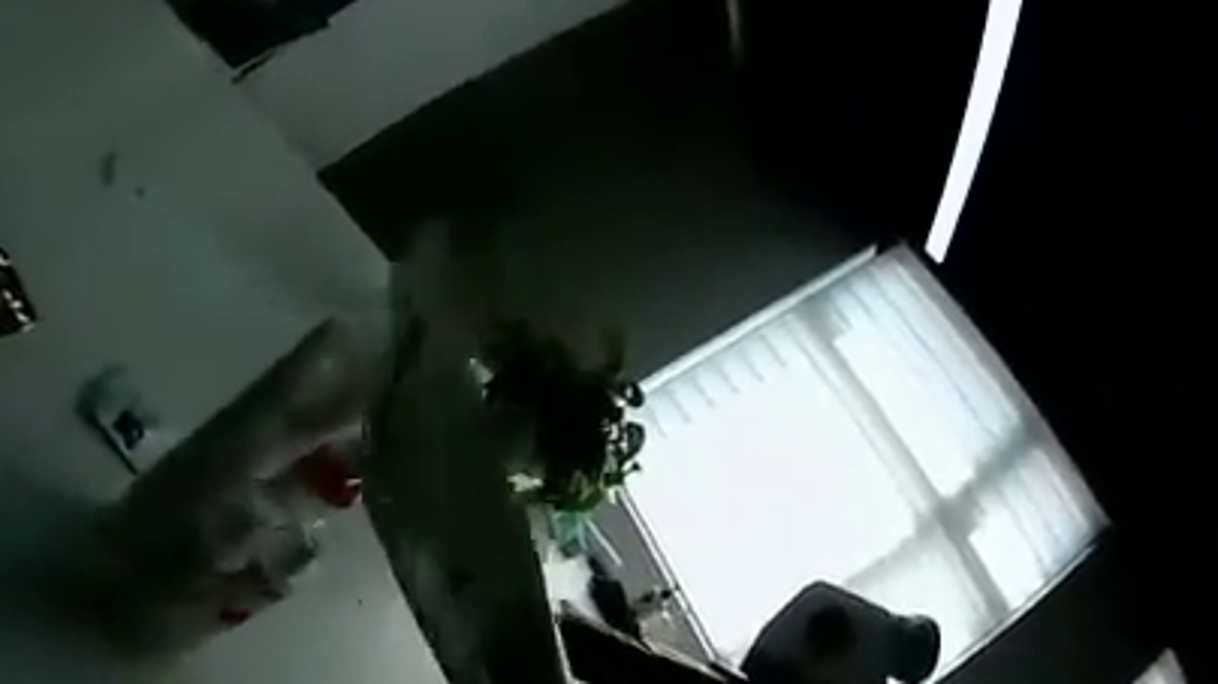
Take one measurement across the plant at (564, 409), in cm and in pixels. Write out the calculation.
True size ≈ 32.8 cm
Edges: (559, 340), (572, 512)
Size in the image = √((572 - 559)² + (512 - 340)²) = 172 px
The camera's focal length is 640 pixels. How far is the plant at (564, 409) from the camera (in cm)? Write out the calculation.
Distance = focal length × true size / size in the image = 640 × 32.8 / 172 = 122.0 cm
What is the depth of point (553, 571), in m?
1.293
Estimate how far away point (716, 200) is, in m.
2.991
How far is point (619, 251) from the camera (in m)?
3.017
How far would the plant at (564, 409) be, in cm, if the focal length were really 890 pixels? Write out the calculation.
Distance = focal length × true size / size in the image = 890 × 32.8 / 172 = 169.7 cm
